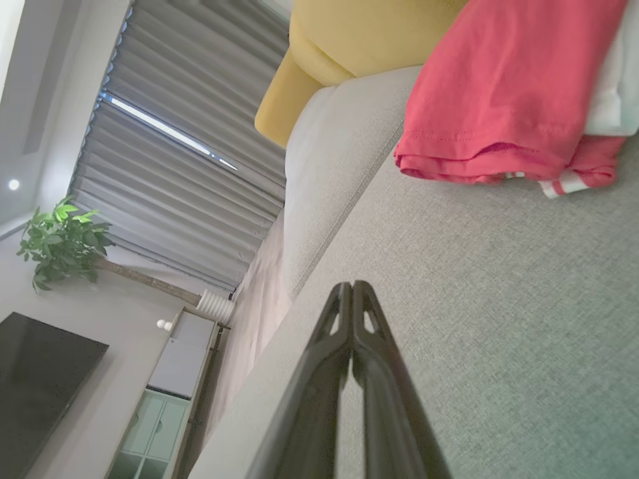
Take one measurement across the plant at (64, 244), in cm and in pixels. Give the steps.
Actual size ~ 66.4 cm
Opposite edges: (57, 203), (70, 277)
Size in pixels = sqrt((70 - 57)**2 + (277 - 203)**2) = 75 px
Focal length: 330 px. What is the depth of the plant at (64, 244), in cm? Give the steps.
Depth = focal length * actual size / size in pixels = 330 * 66.4 / 75 = 292.2 cm
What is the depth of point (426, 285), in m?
0.22
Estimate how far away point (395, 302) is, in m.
0.24
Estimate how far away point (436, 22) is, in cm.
49.8
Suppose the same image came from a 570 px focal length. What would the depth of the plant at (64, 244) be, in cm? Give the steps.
Depth = focal length * actual size / size in pixels = 570 * 66.4 / 75 = 504.6 cm
